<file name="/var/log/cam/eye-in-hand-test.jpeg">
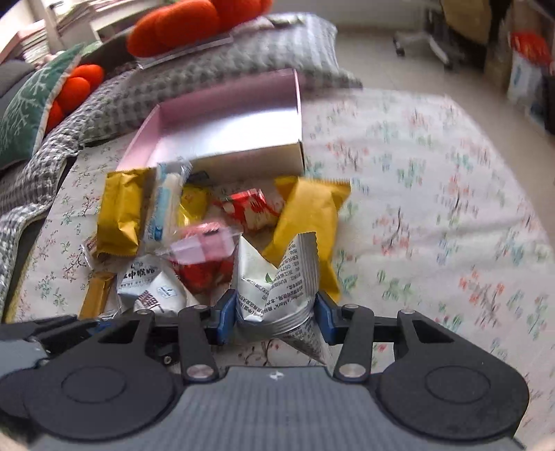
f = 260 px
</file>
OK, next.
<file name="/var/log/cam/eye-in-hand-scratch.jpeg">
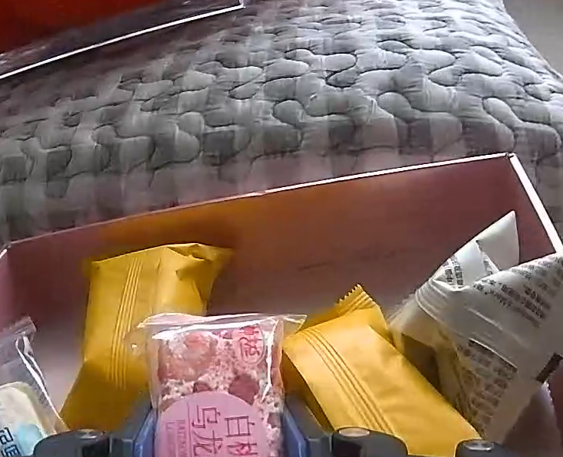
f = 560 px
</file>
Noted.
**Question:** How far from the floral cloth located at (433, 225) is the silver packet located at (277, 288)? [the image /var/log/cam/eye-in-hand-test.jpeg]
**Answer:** ~190 millimetres

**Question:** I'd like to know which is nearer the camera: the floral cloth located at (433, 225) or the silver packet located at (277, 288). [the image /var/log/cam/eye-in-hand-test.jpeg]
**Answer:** The silver packet is in front.

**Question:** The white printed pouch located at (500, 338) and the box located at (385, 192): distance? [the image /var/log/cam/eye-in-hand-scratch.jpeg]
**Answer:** Roughly 100 millimetres.

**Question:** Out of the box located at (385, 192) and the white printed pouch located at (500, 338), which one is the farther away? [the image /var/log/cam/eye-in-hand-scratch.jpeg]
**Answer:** The box lies farther out.

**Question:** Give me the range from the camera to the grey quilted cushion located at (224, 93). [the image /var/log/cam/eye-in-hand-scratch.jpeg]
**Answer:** I'd estimate 286 millimetres.

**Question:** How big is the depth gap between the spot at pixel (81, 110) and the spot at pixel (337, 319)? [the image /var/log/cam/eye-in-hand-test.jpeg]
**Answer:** The gap is 387 millimetres.

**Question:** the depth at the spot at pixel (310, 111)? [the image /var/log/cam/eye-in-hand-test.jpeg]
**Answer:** Estimated at 351 millimetres.

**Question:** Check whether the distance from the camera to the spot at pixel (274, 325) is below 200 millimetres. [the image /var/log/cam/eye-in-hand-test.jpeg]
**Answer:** Yes.

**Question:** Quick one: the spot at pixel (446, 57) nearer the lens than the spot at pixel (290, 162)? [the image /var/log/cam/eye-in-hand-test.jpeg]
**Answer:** No.

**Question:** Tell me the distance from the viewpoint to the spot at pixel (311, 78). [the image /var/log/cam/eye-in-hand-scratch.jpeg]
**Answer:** I'd say 279 millimetres.

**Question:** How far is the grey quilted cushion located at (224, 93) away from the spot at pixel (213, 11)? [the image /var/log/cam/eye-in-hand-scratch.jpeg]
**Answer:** My estimate is 115 millimetres.

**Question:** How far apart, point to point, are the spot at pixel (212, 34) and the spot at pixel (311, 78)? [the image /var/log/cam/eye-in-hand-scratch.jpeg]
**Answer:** About 110 millimetres apart.

